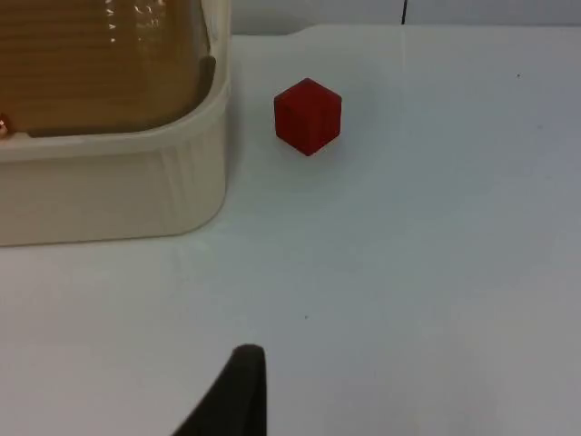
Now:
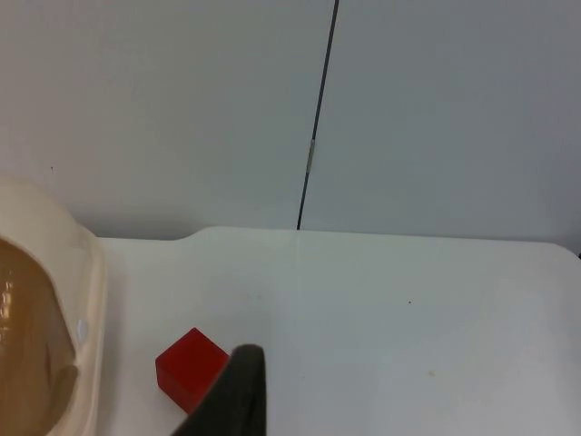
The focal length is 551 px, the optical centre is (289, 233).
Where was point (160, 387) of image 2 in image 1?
[277, 134]
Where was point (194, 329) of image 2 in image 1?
[307, 78]
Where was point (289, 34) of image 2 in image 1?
out of view
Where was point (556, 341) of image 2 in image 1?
out of view
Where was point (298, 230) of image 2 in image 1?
[403, 24]
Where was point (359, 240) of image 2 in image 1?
[467, 30]
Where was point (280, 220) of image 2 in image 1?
[385, 12]
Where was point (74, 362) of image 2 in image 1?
[210, 50]
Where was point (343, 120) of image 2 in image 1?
out of view
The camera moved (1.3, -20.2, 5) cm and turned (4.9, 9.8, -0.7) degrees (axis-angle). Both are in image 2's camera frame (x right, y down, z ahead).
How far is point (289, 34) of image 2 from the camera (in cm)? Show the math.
Same point in image 1: out of view, so can't triangulate
Estimated depth ≈ 51.2 cm
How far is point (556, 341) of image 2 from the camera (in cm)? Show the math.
Same point in image 1: out of view, so can't triangulate
Estimated depth ≈ 63.1 cm
